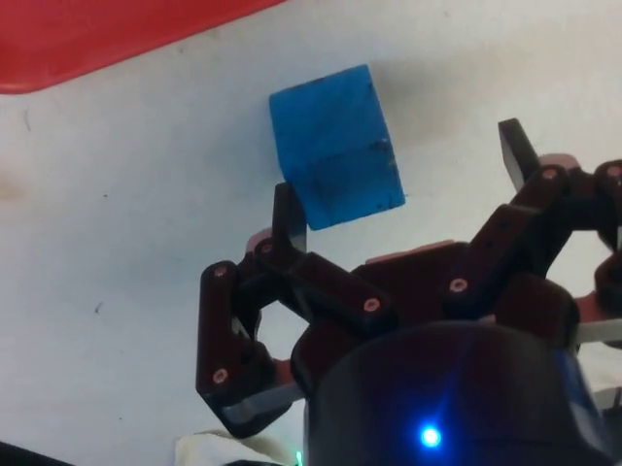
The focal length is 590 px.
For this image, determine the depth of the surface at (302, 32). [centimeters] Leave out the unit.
25.3

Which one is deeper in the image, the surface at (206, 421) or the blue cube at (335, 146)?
surface at (206, 421)

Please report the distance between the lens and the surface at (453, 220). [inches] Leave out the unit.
15.0

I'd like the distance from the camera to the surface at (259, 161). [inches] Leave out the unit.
12.3

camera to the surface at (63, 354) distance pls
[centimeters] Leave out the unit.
45.9

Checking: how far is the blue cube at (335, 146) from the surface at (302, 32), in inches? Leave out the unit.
2.0

